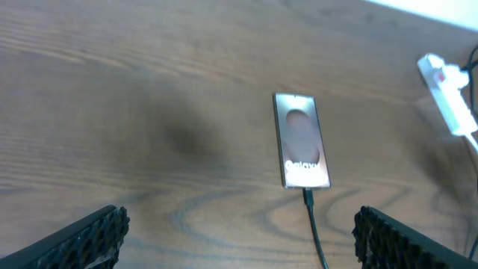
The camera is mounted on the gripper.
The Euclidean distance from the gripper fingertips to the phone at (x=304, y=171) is 0.289 m.
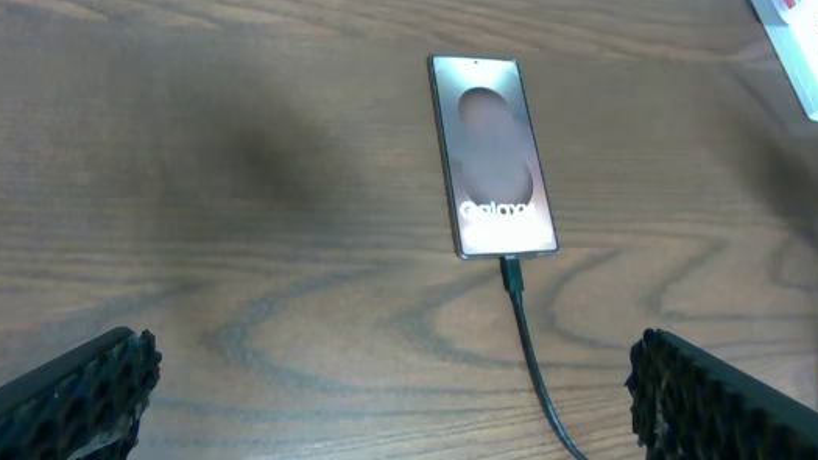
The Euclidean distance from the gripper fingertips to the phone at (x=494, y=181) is 0.287 m.
